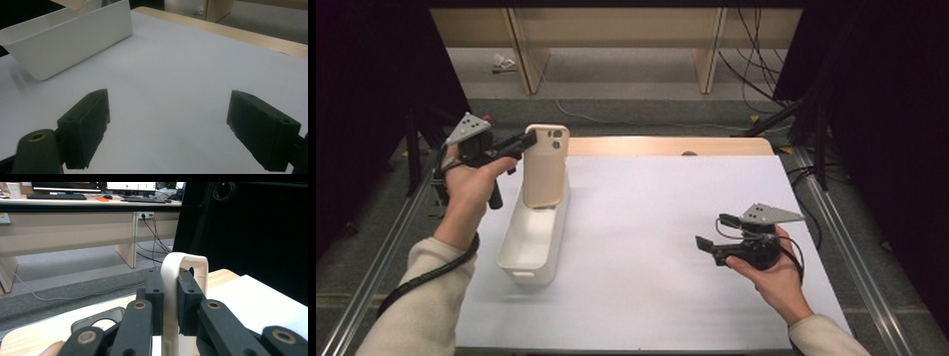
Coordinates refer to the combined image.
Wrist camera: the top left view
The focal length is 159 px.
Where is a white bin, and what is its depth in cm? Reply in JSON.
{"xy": [66, 40], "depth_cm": 32.0}
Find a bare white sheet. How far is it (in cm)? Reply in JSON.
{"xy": [171, 76], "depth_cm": 29.9}
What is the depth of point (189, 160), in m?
0.189
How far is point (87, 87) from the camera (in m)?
0.304
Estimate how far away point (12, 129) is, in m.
0.252
